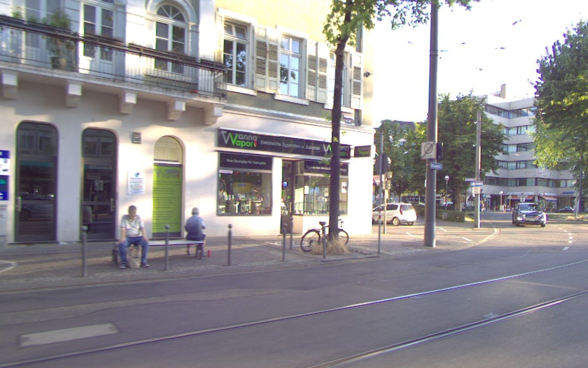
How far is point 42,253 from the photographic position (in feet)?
31.9

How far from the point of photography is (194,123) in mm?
13907

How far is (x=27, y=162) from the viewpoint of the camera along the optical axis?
454 inches

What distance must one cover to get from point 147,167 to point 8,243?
417 centimetres

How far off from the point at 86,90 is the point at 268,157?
6165 millimetres

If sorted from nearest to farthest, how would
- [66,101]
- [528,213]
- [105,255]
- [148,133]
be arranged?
[105,255] < [66,101] < [148,133] < [528,213]

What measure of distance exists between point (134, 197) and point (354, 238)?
771 centimetres

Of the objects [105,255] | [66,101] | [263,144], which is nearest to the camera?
[105,255]

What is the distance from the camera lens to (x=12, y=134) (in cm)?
1136

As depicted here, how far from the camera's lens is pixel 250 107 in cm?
1512

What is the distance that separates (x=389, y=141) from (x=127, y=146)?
23.5 metres

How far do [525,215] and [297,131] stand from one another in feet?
70.3

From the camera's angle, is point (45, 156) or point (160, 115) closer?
point (45, 156)

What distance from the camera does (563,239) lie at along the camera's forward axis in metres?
17.0

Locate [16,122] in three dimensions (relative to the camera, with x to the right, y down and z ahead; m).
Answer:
(-7.68, -1.64, 11.43)

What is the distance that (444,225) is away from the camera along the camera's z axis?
86.1 ft

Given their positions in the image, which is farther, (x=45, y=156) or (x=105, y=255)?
(x=45, y=156)

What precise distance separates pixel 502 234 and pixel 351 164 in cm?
825

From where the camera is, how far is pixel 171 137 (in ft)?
46.4

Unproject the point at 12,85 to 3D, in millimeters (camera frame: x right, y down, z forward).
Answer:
(-7291, -2433, 10718)

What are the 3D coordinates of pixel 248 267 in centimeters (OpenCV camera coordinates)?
(-103, 183, 920)

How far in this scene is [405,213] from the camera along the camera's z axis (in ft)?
91.4

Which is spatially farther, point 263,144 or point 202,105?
point 263,144
